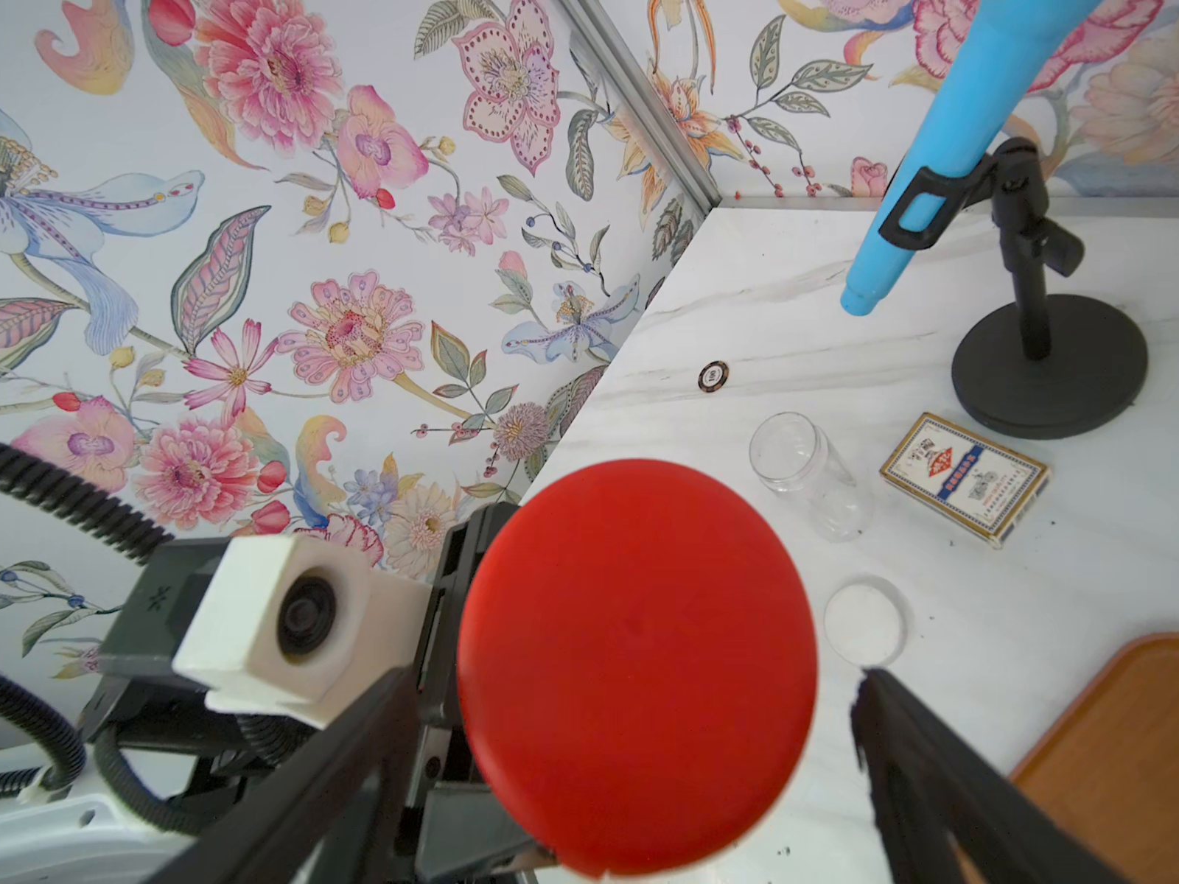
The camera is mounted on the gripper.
Input: compared to the black stand @ 1048,366, is the poker chip closer to or farther from the camera?
Output: farther
Input: Is the poker chip on the right-hand or left-hand side of the blue toy microphone in this picture?
Output: left
Input: Is the card box @ 963,476 too wide for a 10 cm grip? Return a boolean.
Output: false
Input: Looking at the poker chip, would the card box @ 963,476 have to come closer to the camera or go farther from it to end up there?
Output: farther
Input: Is the red lid positioned nearer to the camera than the card box @ 963,476, or farther away from it? Answer with closer or farther.
Output: closer
Input: Which direction, right or left, gets the black stand @ 1048,366 over to the red lid?
Output: left
Input: is the blue toy microphone farther from the camera than the poker chip or closer? one word please
Output: closer
Input: In this image, would the poker chip be right or left of the card box @ 963,476?
Output: left
